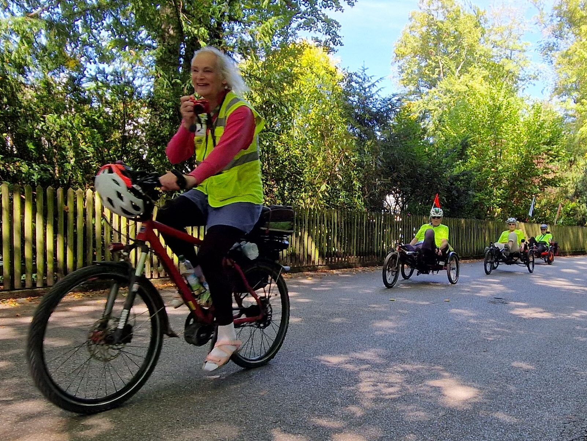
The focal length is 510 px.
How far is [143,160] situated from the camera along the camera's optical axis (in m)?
8.57

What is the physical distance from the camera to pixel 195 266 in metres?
3.25

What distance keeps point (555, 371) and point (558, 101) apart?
165 ft

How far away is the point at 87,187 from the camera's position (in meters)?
8.03

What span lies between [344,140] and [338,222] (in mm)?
2130

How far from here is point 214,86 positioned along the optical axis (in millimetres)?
3200

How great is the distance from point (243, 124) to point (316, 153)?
9565 millimetres

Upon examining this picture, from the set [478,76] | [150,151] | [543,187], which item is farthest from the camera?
[478,76]

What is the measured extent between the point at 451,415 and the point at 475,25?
49566mm

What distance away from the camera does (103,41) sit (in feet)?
28.8

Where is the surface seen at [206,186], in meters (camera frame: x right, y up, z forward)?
(-0.57, 0.22, 3.28)

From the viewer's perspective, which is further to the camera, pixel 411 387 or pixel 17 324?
pixel 17 324

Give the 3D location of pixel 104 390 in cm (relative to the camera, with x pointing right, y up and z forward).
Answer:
(-108, -97, 288)

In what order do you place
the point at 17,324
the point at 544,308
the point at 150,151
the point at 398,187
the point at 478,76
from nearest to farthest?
1. the point at 17,324
2. the point at 544,308
3. the point at 150,151
4. the point at 398,187
5. the point at 478,76

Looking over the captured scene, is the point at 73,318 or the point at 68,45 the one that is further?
the point at 68,45

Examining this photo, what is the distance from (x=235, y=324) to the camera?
3.51 metres

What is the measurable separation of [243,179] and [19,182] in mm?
5753

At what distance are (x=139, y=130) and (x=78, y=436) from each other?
6.70 m

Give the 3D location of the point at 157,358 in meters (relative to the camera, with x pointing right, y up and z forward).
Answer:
(-0.84, -0.85, 3.10)

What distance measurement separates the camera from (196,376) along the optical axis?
3.50 metres

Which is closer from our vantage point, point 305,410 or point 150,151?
point 305,410

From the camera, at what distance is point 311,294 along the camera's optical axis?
25.8 ft

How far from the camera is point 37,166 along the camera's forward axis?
24.6 feet
